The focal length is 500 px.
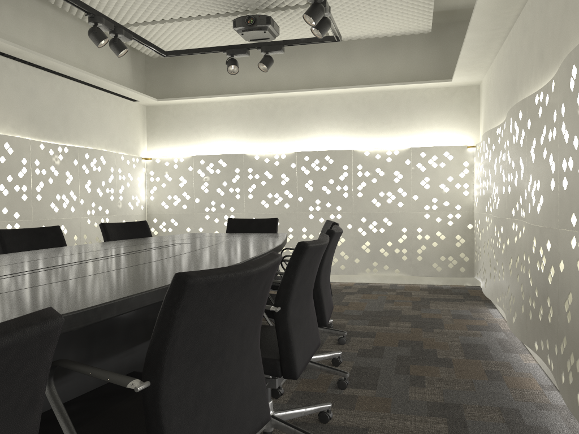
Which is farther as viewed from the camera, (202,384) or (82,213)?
(82,213)

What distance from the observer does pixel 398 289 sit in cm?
494

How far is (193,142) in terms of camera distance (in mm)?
5780

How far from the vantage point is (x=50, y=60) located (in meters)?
3.97

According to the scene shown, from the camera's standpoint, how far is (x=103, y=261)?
1.98 meters

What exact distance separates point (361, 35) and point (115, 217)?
3085mm

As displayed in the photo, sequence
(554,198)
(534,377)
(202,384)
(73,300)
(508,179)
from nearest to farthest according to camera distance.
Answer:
(202,384)
(73,300)
(554,198)
(534,377)
(508,179)

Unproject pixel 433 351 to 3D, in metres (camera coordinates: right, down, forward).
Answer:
(0.84, 0.78, 2.91)

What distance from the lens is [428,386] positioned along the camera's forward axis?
237cm

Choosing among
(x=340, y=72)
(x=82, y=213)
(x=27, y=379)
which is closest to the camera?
(x=27, y=379)

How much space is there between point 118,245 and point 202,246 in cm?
50

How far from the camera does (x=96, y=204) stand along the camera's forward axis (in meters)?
4.91

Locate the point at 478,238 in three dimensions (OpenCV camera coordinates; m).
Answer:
(1.73, 0.20, 4.60)

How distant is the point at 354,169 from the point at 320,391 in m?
3.20

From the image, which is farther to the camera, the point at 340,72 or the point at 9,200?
the point at 340,72

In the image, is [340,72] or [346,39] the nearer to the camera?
[346,39]

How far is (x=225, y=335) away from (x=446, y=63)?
472 cm

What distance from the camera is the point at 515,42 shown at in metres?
3.23

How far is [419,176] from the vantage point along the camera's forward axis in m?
5.04

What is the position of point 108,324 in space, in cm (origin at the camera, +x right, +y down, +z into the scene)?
(-57, 34, 159)

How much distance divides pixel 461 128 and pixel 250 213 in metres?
2.37

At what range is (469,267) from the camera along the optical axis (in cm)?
496

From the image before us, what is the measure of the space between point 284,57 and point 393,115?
135 centimetres
